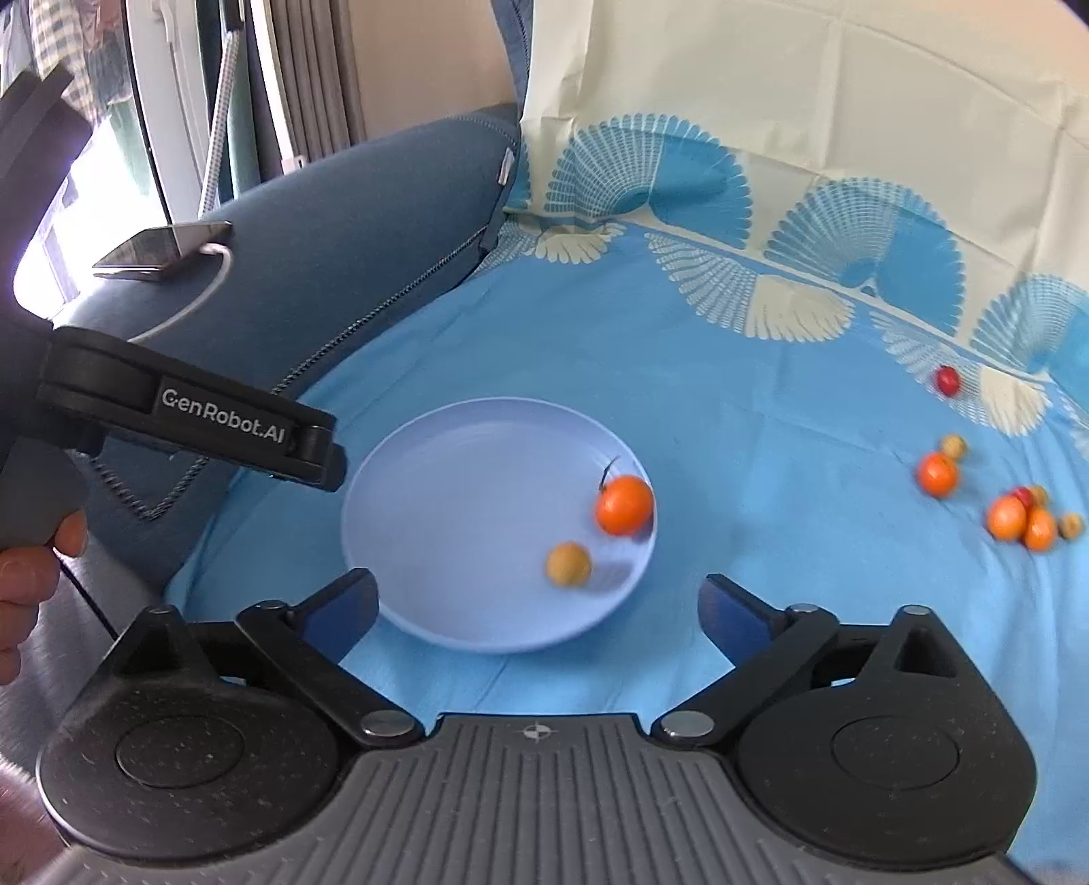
Please state which is smaller in reality, the yellow fruit at (569,564) or the orange at (625,504). Answer: The yellow fruit
How should the orange at (625,504) be displaced, using the camera's left/right, up/down and forward/back directions, so that it sits where the yellow fruit at (569,564) is? Report lengths in centimetres. Answer: 3.4 cm to the left; 3.2 cm down; 1.7 cm back
